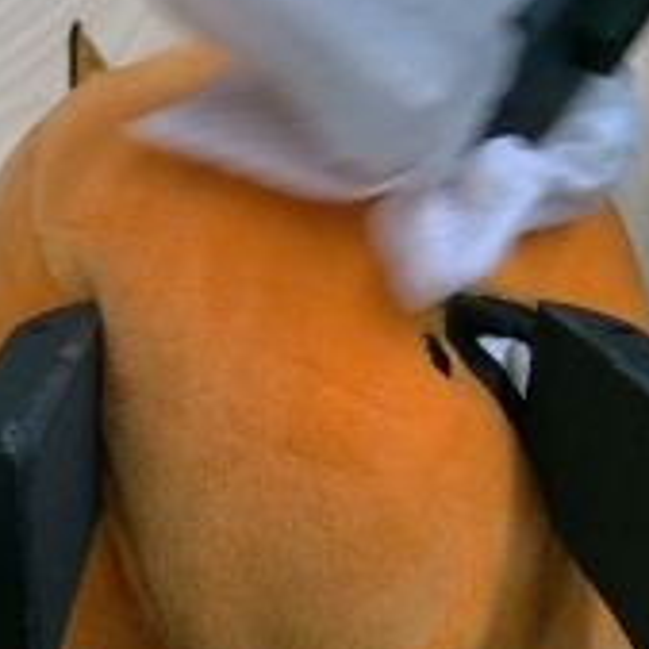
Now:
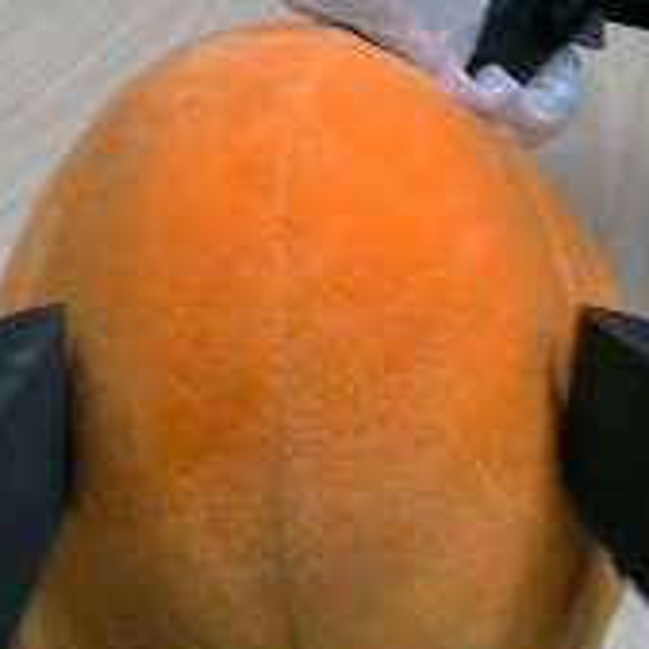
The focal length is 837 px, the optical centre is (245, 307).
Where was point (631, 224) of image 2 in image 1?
hidden
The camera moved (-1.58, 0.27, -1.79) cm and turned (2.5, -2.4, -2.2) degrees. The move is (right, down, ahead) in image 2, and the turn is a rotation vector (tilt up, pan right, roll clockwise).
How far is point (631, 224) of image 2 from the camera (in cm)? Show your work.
Same point in image 1: hidden, so can't triangulate
Depth by eye ≈ 30.0 cm
